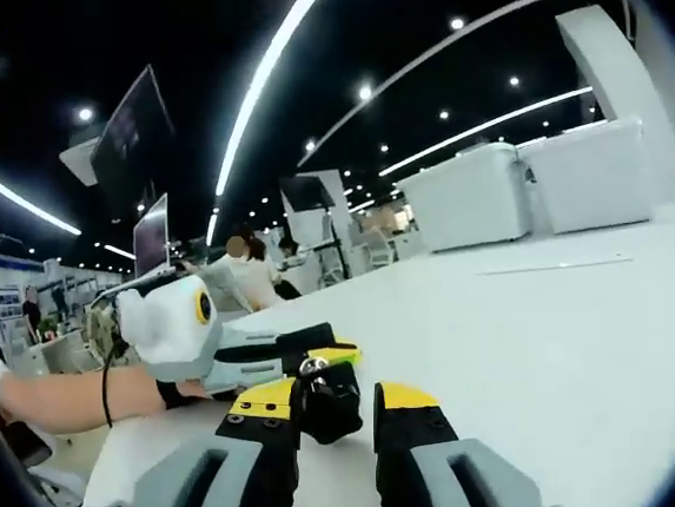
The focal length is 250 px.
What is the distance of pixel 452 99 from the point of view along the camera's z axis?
339.0 cm

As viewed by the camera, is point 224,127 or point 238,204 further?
point 238,204

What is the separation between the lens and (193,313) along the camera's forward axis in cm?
15.6

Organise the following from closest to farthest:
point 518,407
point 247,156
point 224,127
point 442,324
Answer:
point 518,407, point 442,324, point 224,127, point 247,156

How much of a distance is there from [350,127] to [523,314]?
175.87 inches

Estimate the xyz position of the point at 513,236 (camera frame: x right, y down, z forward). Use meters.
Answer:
(0.495, -0.053, 0.576)

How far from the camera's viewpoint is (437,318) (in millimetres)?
267

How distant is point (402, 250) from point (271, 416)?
3064mm

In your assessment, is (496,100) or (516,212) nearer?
(516,212)

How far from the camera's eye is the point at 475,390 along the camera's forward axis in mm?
125

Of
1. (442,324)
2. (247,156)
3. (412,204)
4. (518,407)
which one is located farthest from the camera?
(247,156)

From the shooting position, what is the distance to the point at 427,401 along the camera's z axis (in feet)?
0.249

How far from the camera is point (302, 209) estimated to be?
2.109m

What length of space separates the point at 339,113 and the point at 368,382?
157.54 inches

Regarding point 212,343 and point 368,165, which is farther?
point 368,165

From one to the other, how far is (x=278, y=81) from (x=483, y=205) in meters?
2.907

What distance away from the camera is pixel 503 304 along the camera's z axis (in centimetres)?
23.5

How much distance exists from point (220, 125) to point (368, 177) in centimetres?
316.7

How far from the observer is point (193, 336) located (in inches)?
5.89

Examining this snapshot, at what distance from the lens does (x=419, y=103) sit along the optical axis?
351.0 cm

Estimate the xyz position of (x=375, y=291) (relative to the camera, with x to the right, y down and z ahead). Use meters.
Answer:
(0.079, 0.080, 0.515)

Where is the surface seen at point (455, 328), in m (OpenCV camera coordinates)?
(0.121, 0.076, 0.226)

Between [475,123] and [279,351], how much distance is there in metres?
5.540
